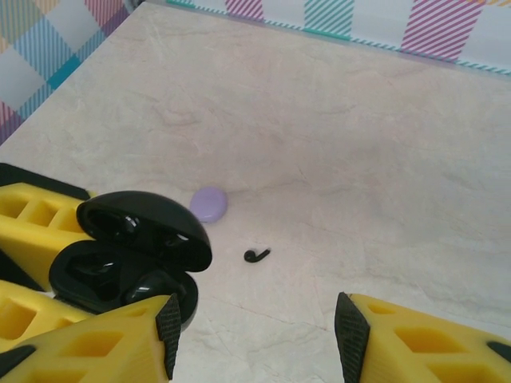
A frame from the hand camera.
**Seen from the camera, would moving rightward make the gripper's sideways miss of the lilac disc worse?**
yes

**To keep clear of the lilac disc, which way should the gripper head, right or left, from the camera's view?**
right

